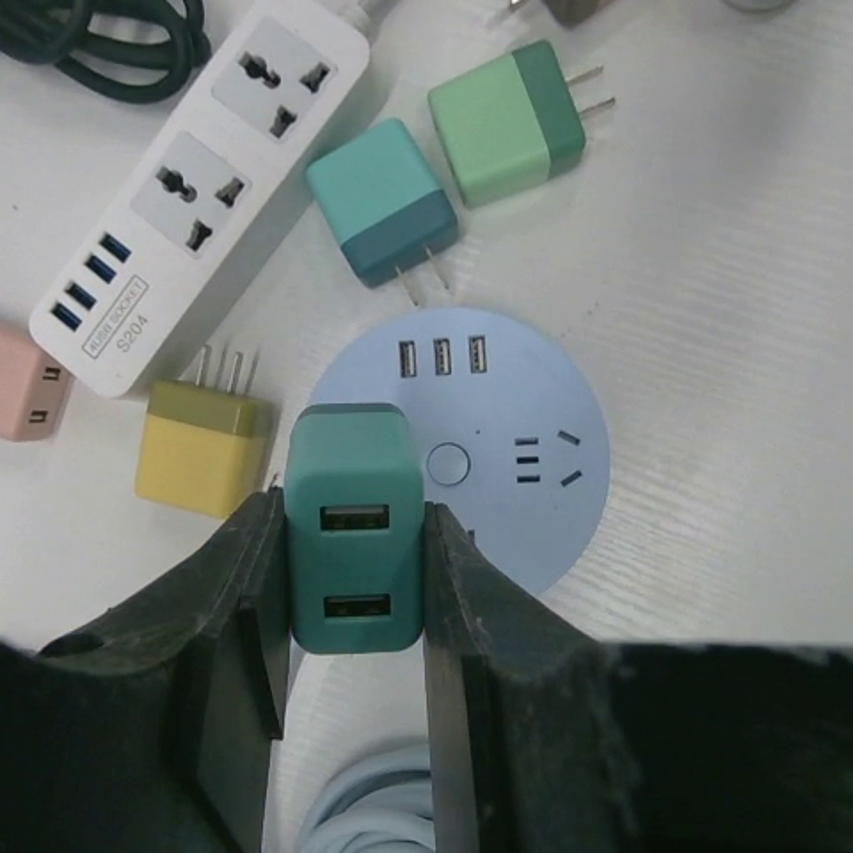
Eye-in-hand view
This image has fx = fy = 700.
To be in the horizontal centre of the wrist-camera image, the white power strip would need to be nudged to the right.
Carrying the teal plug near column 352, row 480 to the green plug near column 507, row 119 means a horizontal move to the right in the frame.
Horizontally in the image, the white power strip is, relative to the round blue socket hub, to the left.
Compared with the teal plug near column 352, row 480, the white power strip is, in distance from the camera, farther.
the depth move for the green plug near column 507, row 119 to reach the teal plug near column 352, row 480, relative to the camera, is closer
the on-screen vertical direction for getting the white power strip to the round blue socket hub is down
